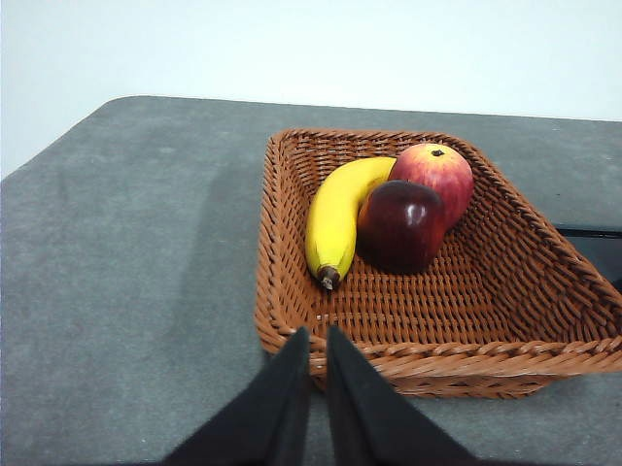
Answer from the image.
[request] From the viewpoint of this shot, is the surface at column 137, row 27 under 33 cm away? Answer yes or no.
[reply] No.
[request] Please tell me the depth of the surface at column 34, row 84 as seen from the camera. Use centimetres. Number only.
[reply] 69.0
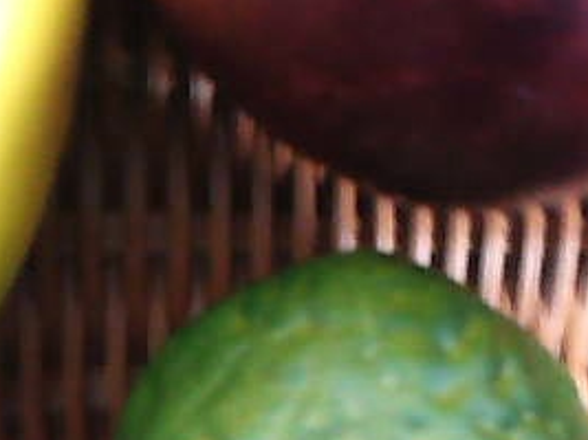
[request] From the viewpoint of this shot, is the surface at column 327, row 38 under 20 cm away? Answer yes or no.
[reply] Yes.
[request] Please tell me the depth of the surface at column 49, row 104 as seen from the camera. Use centimetres. Number only.
[reply] 9.9
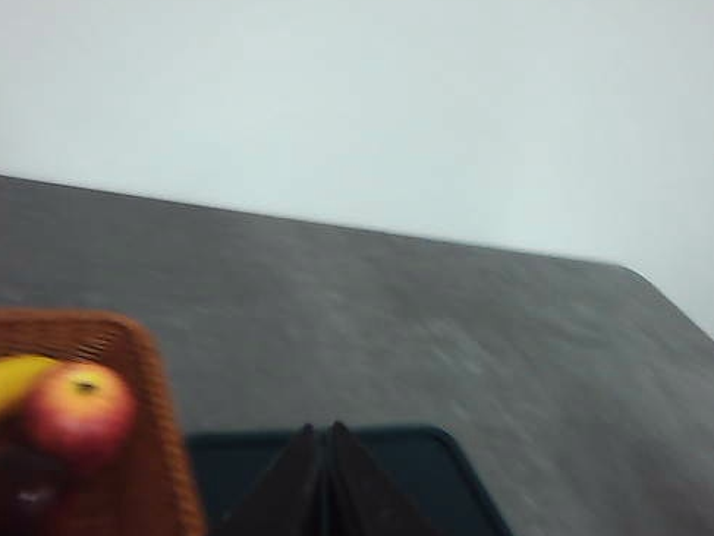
[request] From the viewpoint of this shot, is the surface at column 711, row 322 under 200 cm away? Answer yes or no.
[reply] Yes.
[request] Please tell me the depth of the surface at column 258, row 192 as seen from the camera. Use centimetres. Number only.
[reply] 84.8
